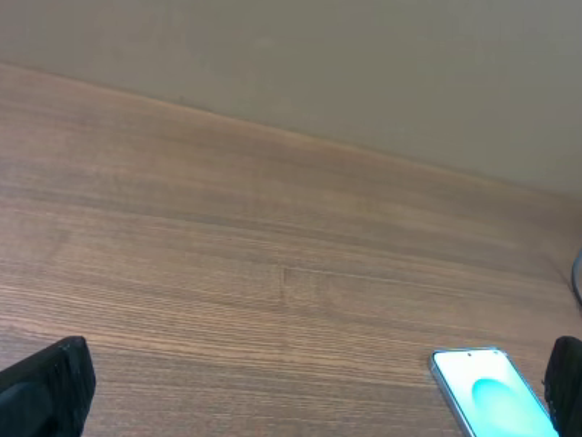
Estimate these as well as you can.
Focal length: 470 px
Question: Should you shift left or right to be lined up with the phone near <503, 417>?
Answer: right

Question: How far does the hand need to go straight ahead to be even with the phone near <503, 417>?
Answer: 5.6 inches

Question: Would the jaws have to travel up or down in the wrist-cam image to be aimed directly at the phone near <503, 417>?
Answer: down

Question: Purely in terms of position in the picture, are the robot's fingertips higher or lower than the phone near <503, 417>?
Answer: higher

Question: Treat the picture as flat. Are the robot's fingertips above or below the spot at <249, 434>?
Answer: above

